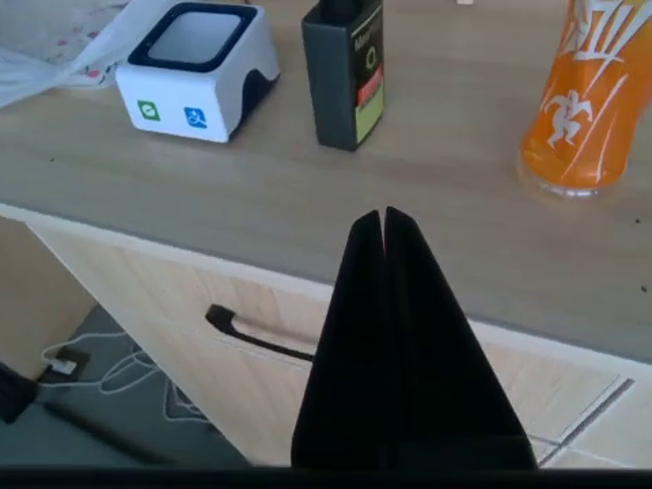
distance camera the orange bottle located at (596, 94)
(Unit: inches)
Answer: I'd say 9.3 inches.
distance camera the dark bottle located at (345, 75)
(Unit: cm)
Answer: It's 30.2 centimeters away.
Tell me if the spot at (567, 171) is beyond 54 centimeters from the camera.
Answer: nope
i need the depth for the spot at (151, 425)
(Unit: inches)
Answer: I'd estimate 48.2 inches.
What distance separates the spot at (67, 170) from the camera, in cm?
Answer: Close to 39.2 centimeters.
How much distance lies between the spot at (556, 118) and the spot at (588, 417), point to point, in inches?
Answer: Roughly 8.1 inches in a straight line.
